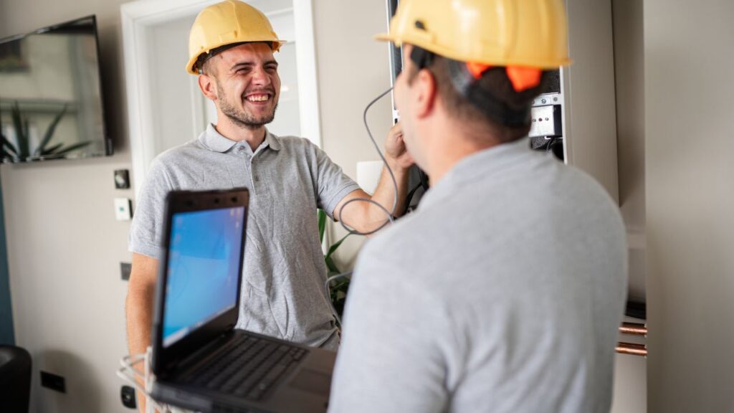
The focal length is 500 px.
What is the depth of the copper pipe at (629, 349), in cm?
146.1
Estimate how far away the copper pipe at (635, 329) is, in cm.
147.1
